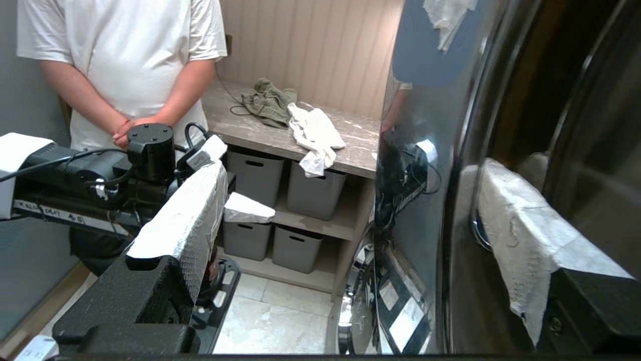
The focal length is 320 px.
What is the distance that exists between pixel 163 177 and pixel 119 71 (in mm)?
657

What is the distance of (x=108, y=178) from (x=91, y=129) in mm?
697

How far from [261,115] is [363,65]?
0.521 meters

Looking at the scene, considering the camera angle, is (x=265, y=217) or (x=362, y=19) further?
(x=362, y=19)

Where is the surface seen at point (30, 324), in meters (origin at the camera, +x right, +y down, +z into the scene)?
(-1.096, 0.540, 1.227)

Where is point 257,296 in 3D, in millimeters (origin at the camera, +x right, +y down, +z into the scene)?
(-321, 580, 1637)

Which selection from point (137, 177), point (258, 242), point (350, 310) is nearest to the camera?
point (137, 177)

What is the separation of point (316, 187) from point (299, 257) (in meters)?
0.465

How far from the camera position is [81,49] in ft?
2.953

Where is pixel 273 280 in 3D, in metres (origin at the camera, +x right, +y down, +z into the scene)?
(-0.252, 0.524, 1.721)

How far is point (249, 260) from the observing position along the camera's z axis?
176.1cm

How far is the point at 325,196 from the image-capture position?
4.627 feet

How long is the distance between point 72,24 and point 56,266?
0.934 metres

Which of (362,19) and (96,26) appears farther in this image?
(362,19)

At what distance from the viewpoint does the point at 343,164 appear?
1.223 meters

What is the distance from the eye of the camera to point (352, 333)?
1.115 metres

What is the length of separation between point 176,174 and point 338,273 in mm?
1321

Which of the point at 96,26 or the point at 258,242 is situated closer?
the point at 96,26

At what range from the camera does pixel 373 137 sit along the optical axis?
141.9 centimetres

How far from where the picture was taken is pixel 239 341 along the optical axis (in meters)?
1.462

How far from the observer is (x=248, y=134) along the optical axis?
49.57 inches

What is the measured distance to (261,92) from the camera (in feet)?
4.698

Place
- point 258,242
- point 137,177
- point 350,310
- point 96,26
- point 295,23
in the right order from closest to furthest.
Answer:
point 137,177 → point 96,26 → point 350,310 → point 295,23 → point 258,242
